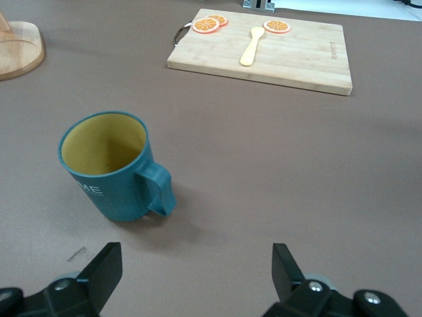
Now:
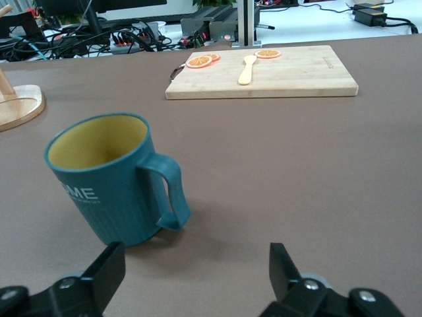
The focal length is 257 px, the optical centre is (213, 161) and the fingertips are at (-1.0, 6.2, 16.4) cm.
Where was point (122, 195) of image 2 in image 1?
[122, 191]
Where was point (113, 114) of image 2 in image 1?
[116, 111]
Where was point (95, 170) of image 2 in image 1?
[101, 177]
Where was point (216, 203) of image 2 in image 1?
[200, 191]
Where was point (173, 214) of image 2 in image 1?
[161, 205]
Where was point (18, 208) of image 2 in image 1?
[28, 172]
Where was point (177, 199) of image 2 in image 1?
[165, 197]
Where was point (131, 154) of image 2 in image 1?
[131, 165]
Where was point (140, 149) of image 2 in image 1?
[139, 160]
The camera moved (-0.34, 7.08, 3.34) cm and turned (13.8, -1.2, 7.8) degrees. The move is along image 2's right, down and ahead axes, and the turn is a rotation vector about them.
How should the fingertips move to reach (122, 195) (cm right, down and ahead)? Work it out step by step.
Match in image 1: (122, 191)
Lens distortion: small
Corrected for the turn = (122, 191) rotated by (-13.8, 1.2, -7.8) degrees = (132, 269)
Parallax in y = 269 - 195 = 74 px
Pixels from centre = 269 - 161 = 108 px
Depth = (focal length * move down - pixels from centre * move ahead) / parallax = (257 * 7.08 - 108 * 3.34) / 74 = (1819.56 - 360.72) / 74 = 1458.84 / 74 = 19.7 cm
Right of the camera = (x - centre x) * depth / focal length = (122 - 213) * 19.7 / 257 = -7.0 cm
Down from the camera = (y - centre y) * depth / focal length = (195 - 161) * 19.7 / 257 = 2.6 cm
Offset = (right, down, depth) - fingertips = (-7.0, 2.6, 19.7) - (-1.0, 6.2, 16.4) = (-6.0, -3.6, 3.3) cm
Is that point where the fingertips would close? no
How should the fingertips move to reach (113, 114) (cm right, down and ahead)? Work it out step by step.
Match in image 1: (116, 111)
Lens distortion: small
Corrected for the turn = (116, 111) rotated by (-13.8, 1.2, -7.8) degrees = (122, 186)
Parallax in y = 186 - 114 = 72 px
Pixels from centre = 186 - 161 = 25 px
Depth = (focal length * move down - pixels from centre * move ahead) / parallax = (257 * 7.08 - 25 * 3.34) / 72 = (1819.56 - 83.5) / 72 = 1736.06 / 72 = 24.1 cm
Right of the camera = (x - centre x) * depth / focal length = (113 - 213) * 24.1 / 257 = -9.4 cm
Down from the camera = (y - centre y) * depth / focal length = (114 - 161) * 24.1 / 257 = -4.4 cm
Offset = (right, down, depth) - fingertips = (-9.4, -4.4, 24.1) - (-1.0, 6.2, 16.4) = (-8.4, -10.6, 7.7) cm
Is that point where the fingertips would close? no
